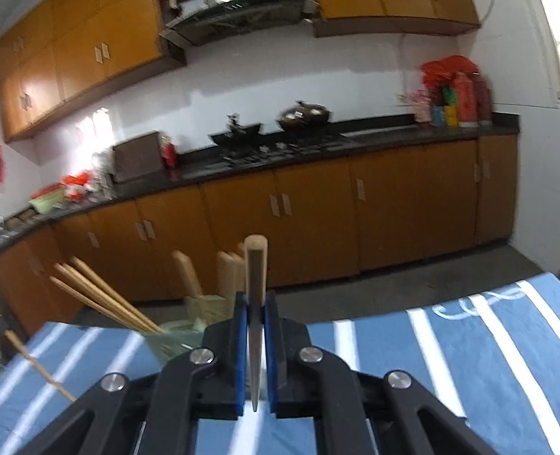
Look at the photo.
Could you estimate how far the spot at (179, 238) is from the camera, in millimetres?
Estimated at 1522 millimetres.
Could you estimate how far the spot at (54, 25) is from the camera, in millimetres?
Estimated at 1152 millimetres.
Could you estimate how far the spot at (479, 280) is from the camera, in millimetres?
Estimated at 1354 millimetres.
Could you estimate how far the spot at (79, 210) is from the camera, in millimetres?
Estimated at 1457 millimetres.
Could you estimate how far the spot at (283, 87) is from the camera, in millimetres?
Estimated at 1751 millimetres.
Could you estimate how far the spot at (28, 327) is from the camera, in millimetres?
Estimated at 1141 millimetres.
